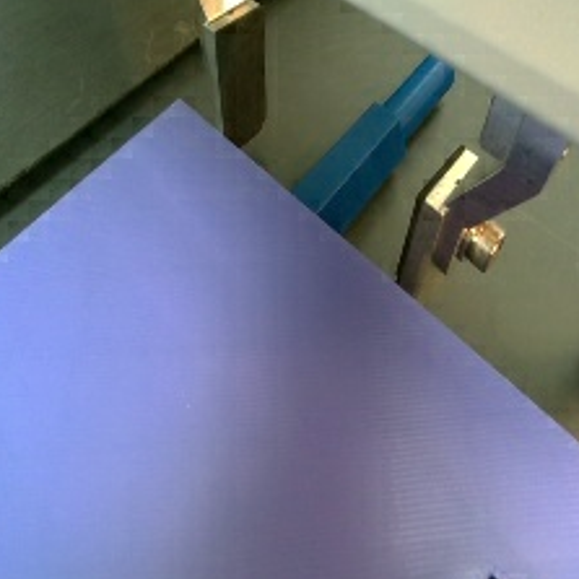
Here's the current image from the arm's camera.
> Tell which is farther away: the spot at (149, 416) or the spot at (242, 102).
The spot at (242, 102).
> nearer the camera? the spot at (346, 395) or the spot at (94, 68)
The spot at (346, 395).
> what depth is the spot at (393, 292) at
7.9 cm.
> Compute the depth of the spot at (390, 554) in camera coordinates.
6.0 cm.
